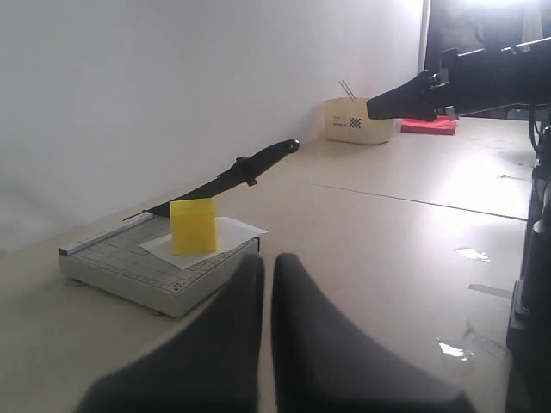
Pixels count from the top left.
Q1. Can I get the width of the yellow cube @ (192, 217)?
A1. About 6.0 cm, judging by the image.

Q2. Give the depth of the yellow cube @ (192, 217) relative to the camera.
A2. Around 57.2 cm.

